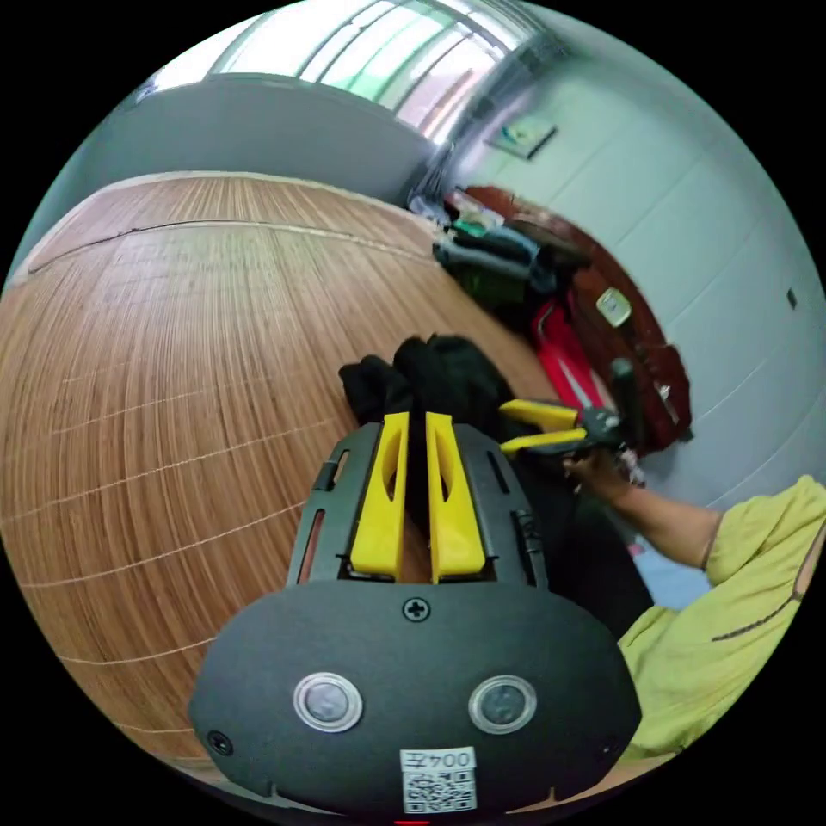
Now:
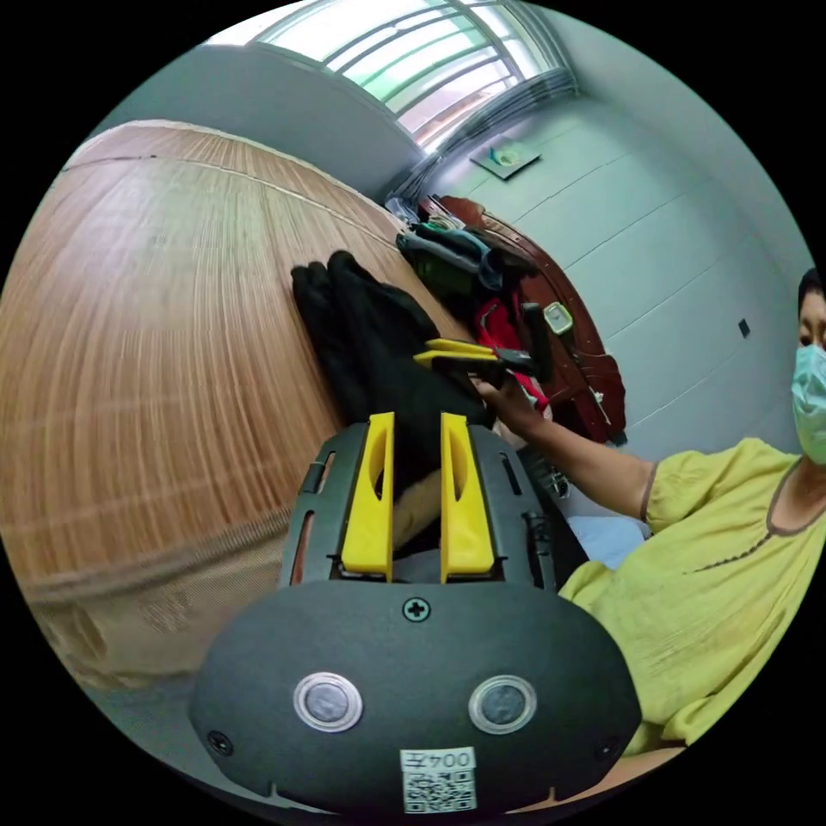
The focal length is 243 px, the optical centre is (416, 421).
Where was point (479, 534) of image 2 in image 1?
moved
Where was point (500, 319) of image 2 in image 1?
[558, 322]
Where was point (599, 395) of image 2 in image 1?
[664, 390]
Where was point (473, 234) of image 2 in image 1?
[515, 231]
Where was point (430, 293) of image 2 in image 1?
[482, 310]
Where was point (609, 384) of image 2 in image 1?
[673, 377]
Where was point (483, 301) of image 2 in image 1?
[538, 305]
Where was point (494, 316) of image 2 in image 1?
[551, 319]
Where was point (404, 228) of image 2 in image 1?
[437, 231]
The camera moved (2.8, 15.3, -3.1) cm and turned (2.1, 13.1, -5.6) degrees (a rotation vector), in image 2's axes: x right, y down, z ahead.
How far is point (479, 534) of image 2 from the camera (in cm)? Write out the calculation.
In image 1: it moved, so can't triangulate
Estimated depth ≈ 7.0 cm
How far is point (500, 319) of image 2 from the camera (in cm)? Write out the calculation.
In image 1: (558, 322)
Lens distortion: too large to triangulate
Estimated depth ≈ 114.5 cm
